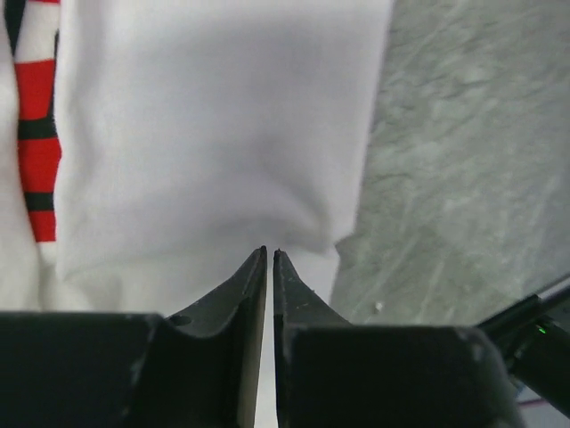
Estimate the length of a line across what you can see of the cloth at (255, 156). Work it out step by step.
True size ≈ 13.1 cm
Opposite edges: (60, 149), (363, 160)
Size in the image = sqrt((363 - 60)^2 + (160 - 149)^2) = 303 px
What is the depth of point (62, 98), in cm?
11.1
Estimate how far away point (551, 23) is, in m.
0.201
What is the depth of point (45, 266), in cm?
12.9
